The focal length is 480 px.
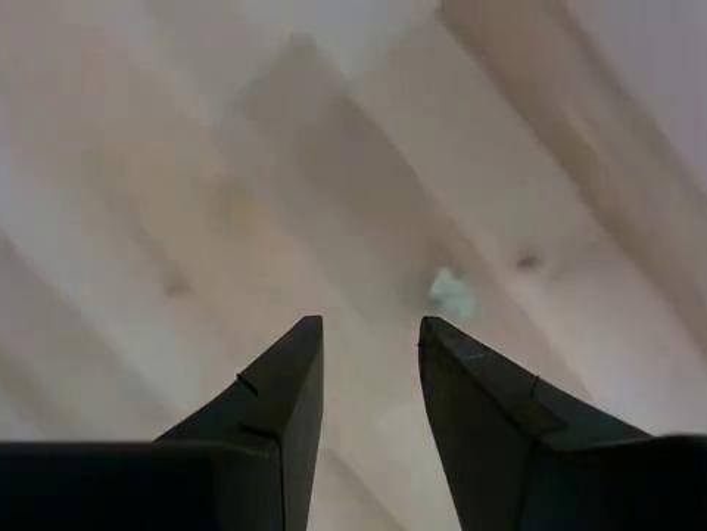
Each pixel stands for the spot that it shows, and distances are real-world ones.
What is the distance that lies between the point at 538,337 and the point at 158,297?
13.5 cm

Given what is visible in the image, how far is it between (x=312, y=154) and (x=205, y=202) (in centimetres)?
4.2

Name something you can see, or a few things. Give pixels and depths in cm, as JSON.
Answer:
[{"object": "small pale trinket", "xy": [452, 295], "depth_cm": 15.6}]

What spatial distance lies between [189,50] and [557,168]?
114 mm

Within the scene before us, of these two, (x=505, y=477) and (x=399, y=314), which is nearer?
(x=505, y=477)

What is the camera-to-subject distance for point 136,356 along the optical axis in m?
0.19

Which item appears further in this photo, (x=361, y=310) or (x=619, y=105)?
(x=361, y=310)

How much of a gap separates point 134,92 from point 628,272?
0.16 m

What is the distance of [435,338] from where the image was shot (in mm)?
96

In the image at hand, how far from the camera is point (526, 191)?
14.1 cm

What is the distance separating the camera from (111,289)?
0.594 ft

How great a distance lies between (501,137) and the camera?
137 mm

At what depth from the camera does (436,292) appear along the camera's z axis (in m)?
0.16

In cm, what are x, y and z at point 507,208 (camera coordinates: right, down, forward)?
(4.5, -1.7, 14.3)

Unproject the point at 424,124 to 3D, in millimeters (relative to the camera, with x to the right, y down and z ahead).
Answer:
(20, -41, 139)

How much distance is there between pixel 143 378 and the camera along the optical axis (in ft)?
0.63

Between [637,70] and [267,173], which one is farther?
[267,173]

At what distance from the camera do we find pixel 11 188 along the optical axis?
17.4cm
